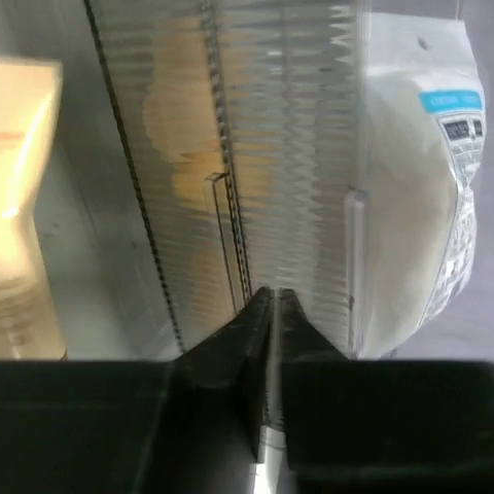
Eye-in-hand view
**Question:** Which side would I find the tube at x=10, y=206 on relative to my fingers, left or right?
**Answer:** Left.

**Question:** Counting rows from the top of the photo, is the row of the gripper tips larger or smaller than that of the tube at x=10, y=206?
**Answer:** Larger.

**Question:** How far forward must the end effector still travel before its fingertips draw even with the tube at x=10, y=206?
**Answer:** About 2.4 cm.

